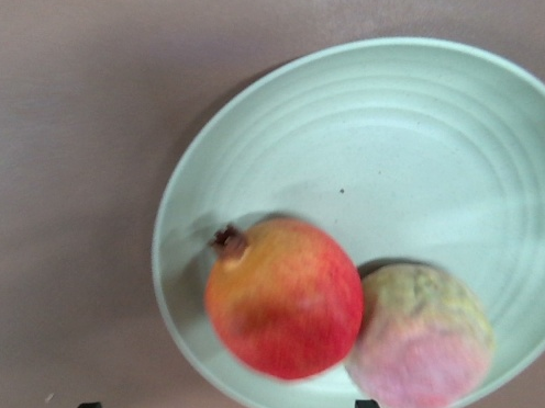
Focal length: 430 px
If you listed the objects in the order a Hebrew reader scans a line, which comes first, the red fruit at pixel (282,298) or the peach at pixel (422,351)?
=> The peach.
With x increasing rightward in the image, would sorting the list [the red fruit at pixel (282,298), the peach] by ascending x leave it unchanged?
=> Yes.
